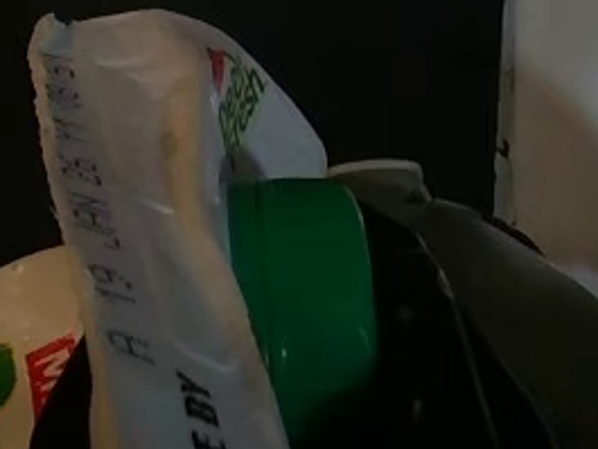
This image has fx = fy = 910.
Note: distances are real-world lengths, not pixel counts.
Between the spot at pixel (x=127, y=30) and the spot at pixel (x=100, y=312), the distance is 34mm.
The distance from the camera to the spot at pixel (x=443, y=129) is 605mm.
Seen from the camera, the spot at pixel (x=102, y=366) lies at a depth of 66mm.
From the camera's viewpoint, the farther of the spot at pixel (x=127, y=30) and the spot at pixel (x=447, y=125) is the spot at pixel (x=447, y=125).
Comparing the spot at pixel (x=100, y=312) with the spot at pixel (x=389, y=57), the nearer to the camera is the spot at pixel (x=100, y=312).
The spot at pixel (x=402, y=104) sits 600mm from the camera.
